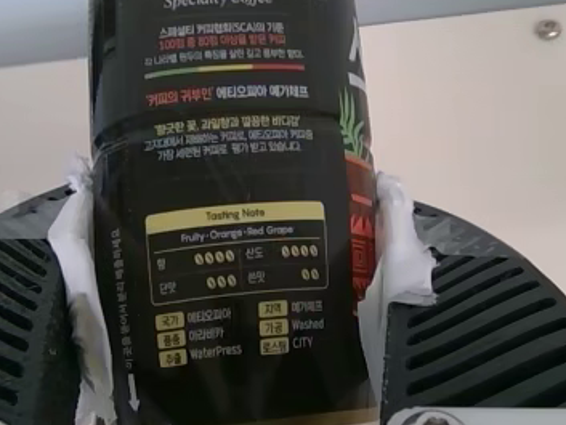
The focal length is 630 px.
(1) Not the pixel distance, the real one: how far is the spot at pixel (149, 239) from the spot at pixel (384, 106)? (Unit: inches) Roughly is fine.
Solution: ~11 in
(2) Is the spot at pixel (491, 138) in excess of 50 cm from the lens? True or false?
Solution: False
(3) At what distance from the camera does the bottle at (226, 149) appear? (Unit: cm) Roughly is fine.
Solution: ~11 cm
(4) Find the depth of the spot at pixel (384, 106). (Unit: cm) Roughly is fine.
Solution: ~37 cm
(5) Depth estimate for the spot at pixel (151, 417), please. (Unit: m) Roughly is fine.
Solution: ~0.10 m
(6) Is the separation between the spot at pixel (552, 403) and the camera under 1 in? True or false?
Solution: False
